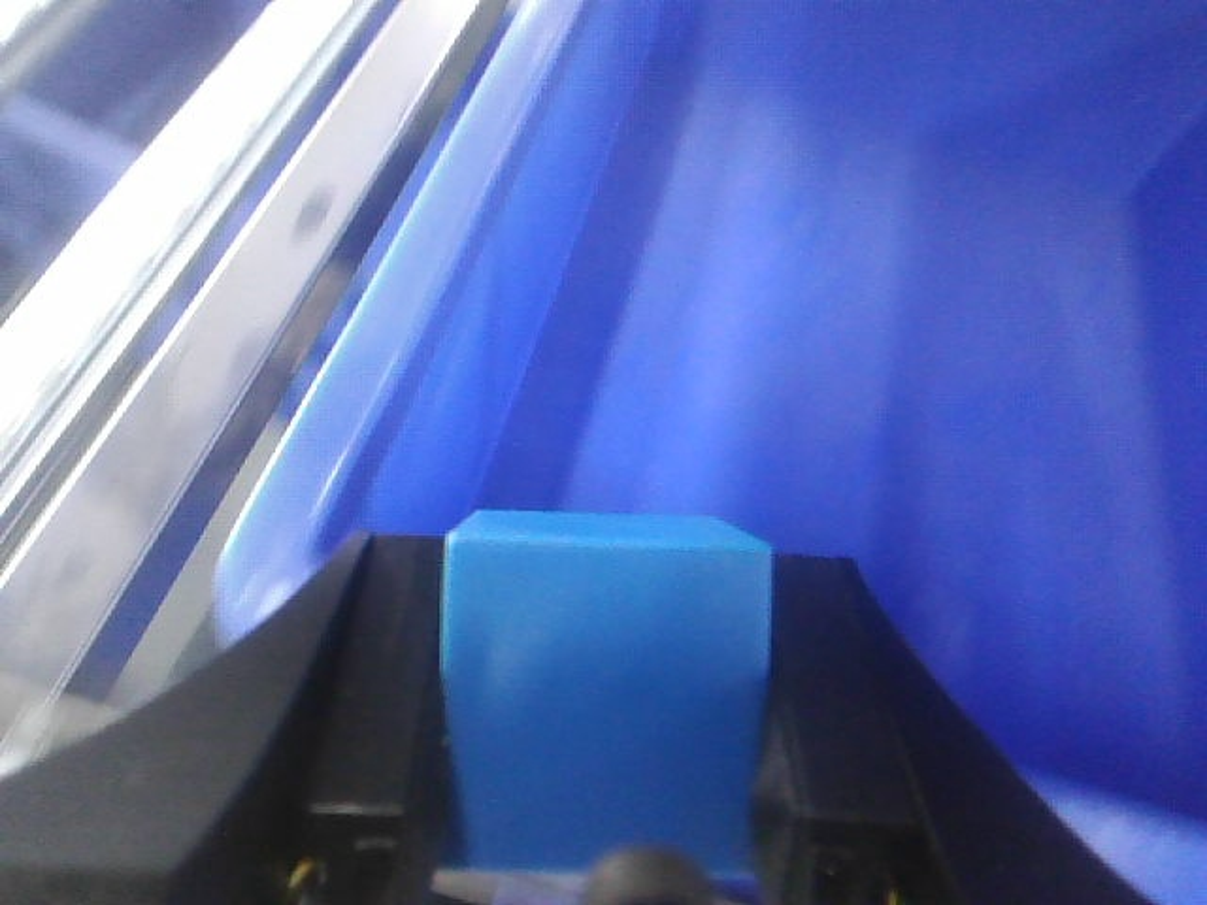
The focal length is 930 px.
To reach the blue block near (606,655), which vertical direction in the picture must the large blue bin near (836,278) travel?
Down.
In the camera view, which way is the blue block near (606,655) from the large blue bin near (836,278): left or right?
Left.
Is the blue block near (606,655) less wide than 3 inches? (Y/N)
Y.
